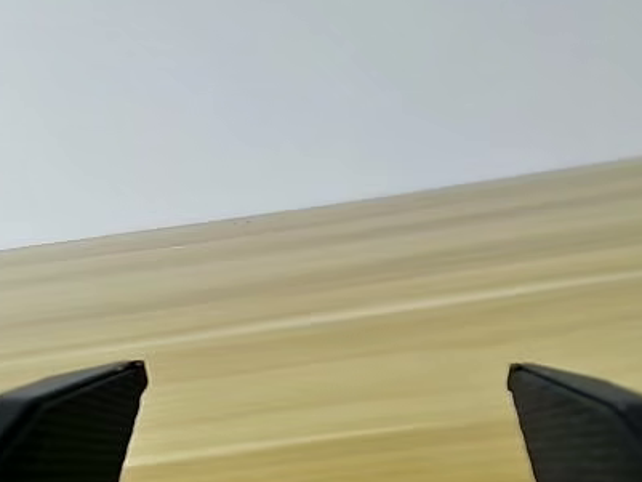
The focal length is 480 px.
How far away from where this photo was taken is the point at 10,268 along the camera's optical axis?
1.631 feet

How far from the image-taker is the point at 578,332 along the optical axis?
0.233m

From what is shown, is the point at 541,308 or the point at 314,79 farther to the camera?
the point at 314,79

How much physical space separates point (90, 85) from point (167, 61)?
0.081m

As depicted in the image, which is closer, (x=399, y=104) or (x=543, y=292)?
(x=543, y=292)

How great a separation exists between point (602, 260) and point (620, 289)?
4.4 cm

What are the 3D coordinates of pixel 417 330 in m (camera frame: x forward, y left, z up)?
(0.256, -0.052, -0.048)

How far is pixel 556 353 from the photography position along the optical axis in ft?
0.712

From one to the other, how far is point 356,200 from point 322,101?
0.349ft

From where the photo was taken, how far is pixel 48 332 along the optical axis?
12.82 inches

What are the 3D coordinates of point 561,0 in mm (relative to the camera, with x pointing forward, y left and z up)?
(500, -226, 222)

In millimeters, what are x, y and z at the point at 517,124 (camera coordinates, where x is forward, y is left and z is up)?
(529, -203, 118)

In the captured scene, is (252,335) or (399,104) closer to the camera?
(252,335)

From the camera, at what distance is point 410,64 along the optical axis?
512mm

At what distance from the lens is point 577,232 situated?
36.8 cm

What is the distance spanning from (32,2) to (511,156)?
19.05 inches

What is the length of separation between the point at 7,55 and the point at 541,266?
0.512 m

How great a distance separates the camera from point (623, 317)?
241 millimetres

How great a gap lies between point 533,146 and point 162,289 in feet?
1.326

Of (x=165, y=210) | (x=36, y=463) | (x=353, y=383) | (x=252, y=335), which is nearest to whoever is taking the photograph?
(x=36, y=463)

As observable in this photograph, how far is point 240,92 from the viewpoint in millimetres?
515

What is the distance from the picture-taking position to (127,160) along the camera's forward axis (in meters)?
0.533

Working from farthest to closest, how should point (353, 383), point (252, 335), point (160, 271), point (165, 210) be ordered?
point (165, 210) > point (160, 271) > point (252, 335) > point (353, 383)
